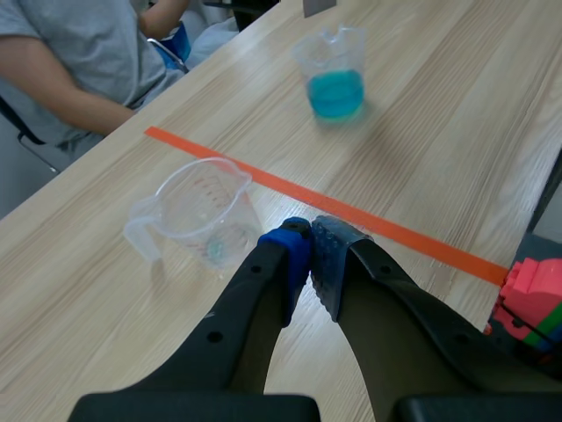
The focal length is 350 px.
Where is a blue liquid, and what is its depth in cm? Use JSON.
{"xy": [336, 92], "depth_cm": 44.2}
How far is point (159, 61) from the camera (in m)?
0.906
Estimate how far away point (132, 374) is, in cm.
31.5
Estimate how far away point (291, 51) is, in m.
0.623
